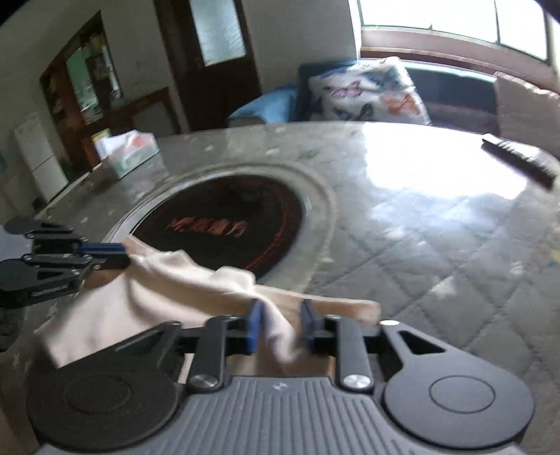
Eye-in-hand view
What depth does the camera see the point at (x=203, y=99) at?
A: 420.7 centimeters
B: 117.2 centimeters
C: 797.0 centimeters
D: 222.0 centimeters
D
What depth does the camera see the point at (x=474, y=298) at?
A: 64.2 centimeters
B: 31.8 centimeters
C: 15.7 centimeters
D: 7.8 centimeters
C
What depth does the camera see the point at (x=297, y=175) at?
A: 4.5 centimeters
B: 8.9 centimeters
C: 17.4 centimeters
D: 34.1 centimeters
D
